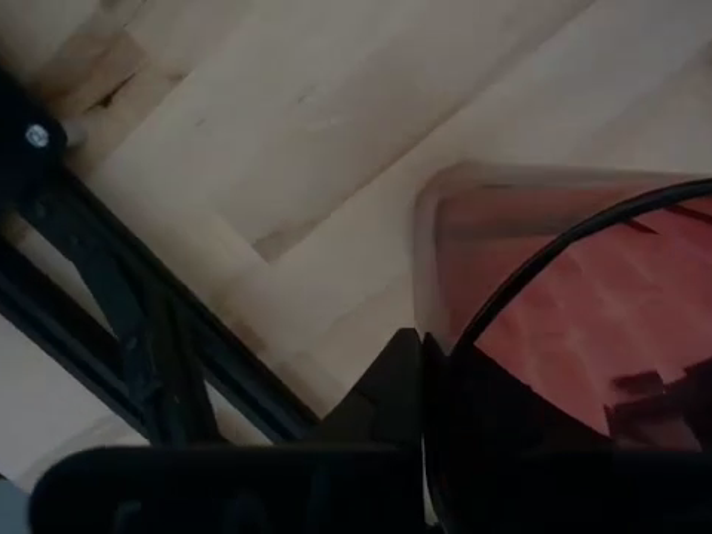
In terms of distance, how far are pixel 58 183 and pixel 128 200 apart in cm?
3.1

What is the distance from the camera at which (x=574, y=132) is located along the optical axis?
232mm

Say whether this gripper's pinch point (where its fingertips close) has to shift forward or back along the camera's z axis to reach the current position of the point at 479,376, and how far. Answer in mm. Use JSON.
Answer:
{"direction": "back", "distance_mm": 31}

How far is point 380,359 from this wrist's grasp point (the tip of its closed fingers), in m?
0.026

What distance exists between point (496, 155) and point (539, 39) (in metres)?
0.055

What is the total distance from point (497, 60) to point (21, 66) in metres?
0.224

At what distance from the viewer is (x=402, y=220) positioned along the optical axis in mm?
252

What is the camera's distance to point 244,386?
274 millimetres

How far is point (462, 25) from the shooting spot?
218 mm

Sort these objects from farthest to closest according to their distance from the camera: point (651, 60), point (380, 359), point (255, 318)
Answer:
1. point (255, 318)
2. point (651, 60)
3. point (380, 359)

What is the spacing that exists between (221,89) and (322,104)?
0.049m

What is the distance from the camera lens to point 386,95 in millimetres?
231

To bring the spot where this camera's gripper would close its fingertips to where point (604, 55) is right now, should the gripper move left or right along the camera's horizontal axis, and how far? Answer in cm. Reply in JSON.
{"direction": "right", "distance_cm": 10.1}

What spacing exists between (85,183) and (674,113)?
29.8 centimetres

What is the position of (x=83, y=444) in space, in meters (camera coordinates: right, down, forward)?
(-0.175, 0.115, 0.316)

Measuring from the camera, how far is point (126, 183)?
0.827 ft

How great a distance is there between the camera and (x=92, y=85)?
236 mm

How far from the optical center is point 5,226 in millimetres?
259

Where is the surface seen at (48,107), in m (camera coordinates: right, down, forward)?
(-0.149, -0.077, 0.240)

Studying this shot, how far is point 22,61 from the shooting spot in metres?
0.234

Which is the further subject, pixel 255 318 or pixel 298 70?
pixel 255 318

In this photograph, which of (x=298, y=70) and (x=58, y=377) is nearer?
(x=298, y=70)

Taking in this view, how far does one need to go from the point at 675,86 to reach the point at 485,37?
9.6 cm

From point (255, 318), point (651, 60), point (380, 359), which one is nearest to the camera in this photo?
point (380, 359)

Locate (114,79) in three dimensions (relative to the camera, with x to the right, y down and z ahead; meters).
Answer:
(-0.114, -0.089, 0.234)

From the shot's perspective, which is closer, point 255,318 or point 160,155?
point 160,155

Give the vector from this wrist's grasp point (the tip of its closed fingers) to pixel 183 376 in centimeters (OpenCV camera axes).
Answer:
(-9.6, 3.0, 11.7)
